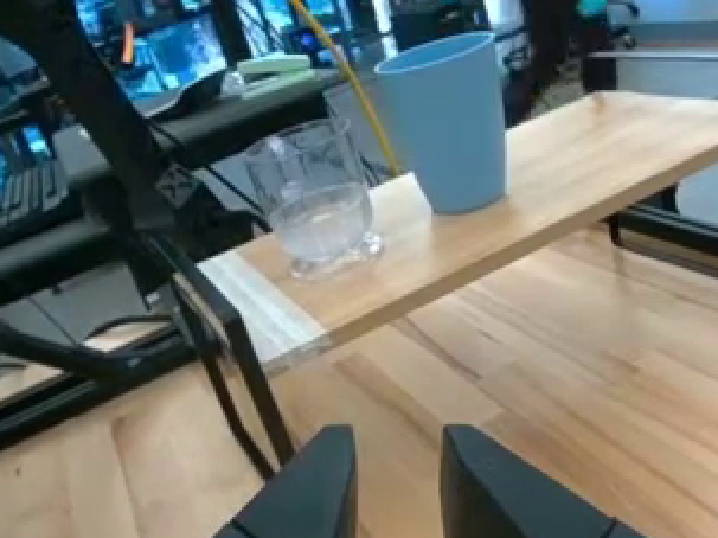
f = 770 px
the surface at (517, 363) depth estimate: 24.1 in
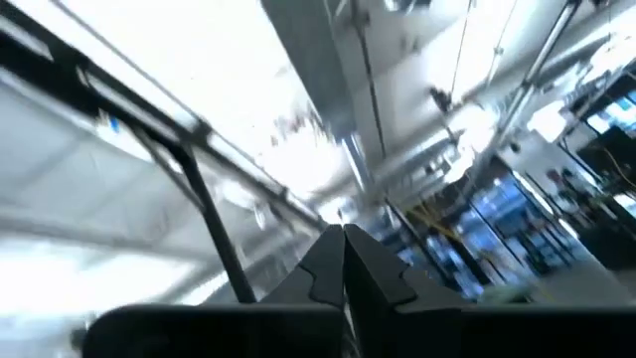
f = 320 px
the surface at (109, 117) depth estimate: 30.6 in
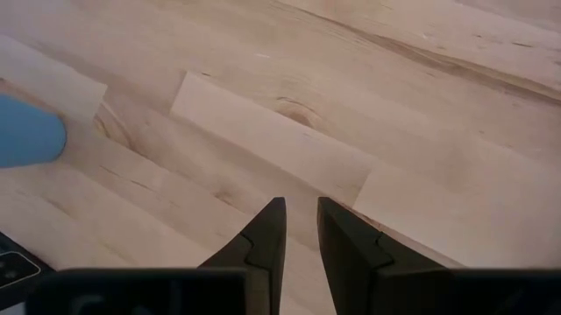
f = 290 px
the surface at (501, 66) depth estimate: 8.4 in
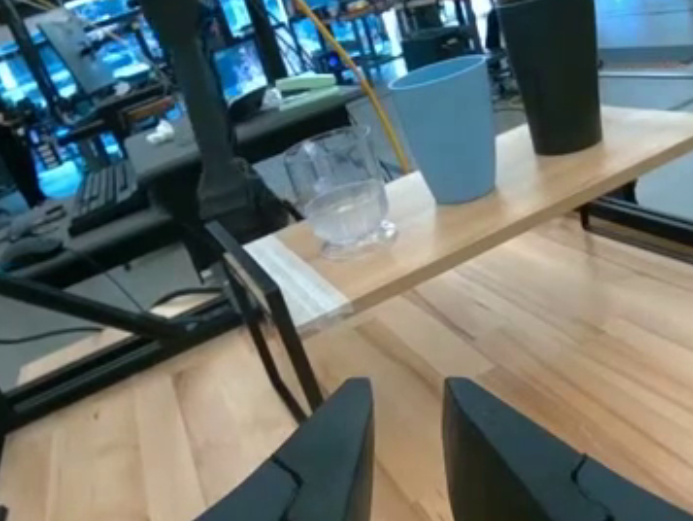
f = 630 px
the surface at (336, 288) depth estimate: 17.7 in
